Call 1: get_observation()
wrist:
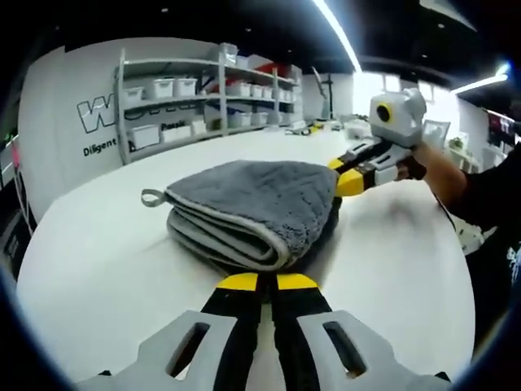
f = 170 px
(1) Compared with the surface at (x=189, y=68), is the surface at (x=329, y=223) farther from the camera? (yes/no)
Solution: no
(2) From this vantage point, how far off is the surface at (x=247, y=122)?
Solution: 3.10 meters
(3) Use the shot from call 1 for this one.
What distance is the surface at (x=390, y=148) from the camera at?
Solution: 0.20 meters
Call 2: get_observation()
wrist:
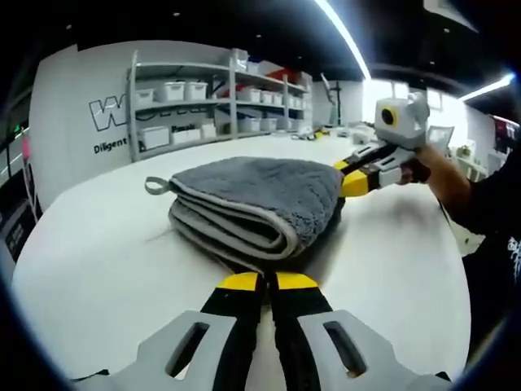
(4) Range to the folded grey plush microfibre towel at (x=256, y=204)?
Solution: 0.11 meters
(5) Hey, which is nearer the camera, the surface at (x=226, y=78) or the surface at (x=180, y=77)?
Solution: the surface at (x=180, y=77)
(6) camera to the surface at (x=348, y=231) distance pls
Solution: 0.19 meters
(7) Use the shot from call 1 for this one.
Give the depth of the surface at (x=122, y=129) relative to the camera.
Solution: 1.29 meters
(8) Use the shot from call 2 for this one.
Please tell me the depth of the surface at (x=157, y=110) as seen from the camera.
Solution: 2.00 meters
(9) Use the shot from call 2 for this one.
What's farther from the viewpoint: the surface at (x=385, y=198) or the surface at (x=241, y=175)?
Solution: the surface at (x=385, y=198)
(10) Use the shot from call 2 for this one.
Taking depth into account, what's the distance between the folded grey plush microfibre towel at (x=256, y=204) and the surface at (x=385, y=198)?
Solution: 0.28 meters
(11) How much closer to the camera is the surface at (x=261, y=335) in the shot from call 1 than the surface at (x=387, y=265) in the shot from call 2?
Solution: 0.03 meters
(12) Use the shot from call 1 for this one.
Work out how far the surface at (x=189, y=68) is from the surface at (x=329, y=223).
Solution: 2.87 meters
